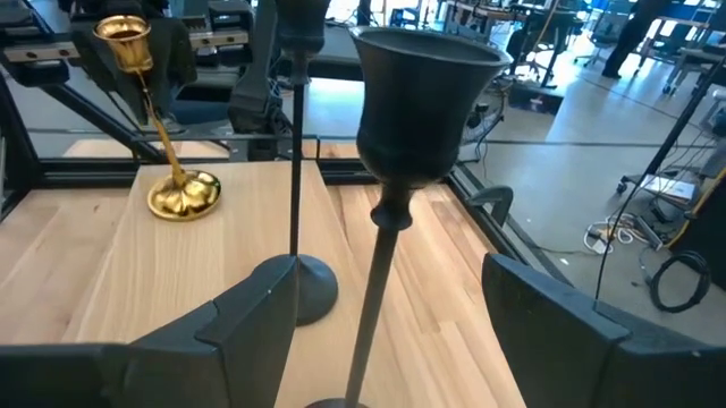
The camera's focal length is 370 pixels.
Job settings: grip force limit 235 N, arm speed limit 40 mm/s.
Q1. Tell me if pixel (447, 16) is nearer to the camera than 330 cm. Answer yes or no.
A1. No

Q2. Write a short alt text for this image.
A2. Goblet-shaped holders on a wooden tabletop

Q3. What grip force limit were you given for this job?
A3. The grip force limit is 235 N.

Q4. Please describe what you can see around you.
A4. Two tall black stands with cup-shaped tops and a shiny gold one stand on a light wooden surface, with dark gripper fingers at the lower left and right. Behind them is a workspace with desks, chairs, a fan and cables on a pale floor.

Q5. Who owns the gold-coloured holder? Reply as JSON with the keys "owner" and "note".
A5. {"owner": null, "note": "The photo doesn't show who owns it."}

